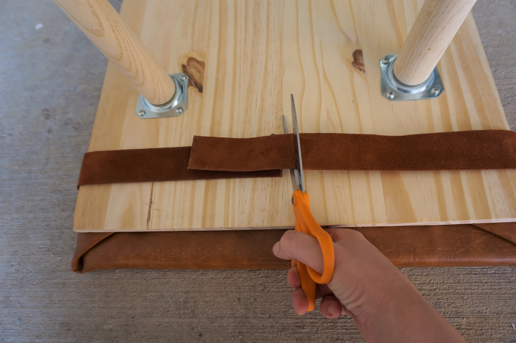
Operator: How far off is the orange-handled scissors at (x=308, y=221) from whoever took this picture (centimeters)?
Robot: In this image, the depth of the orange-handled scissors at (x=308, y=221) is roughly 27.5cm.
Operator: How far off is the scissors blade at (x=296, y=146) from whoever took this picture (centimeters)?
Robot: In this image, the depth of the scissors blade at (x=296, y=146) is roughly 31.9cm.
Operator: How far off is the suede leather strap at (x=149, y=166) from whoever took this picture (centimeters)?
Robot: In this image, the depth of the suede leather strap at (x=149, y=166) is roughly 35.0cm.
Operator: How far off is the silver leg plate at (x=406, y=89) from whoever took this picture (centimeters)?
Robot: In this image, the depth of the silver leg plate at (x=406, y=89) is roughly 35.7cm.
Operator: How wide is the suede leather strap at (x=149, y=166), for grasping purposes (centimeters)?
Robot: A grasp on the suede leather strap at (x=149, y=166) requires a jaw opening of about 3.2cm.
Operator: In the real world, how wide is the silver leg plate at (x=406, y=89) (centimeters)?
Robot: The real-world width of the silver leg plate at (x=406, y=89) is close to 6.6cm.
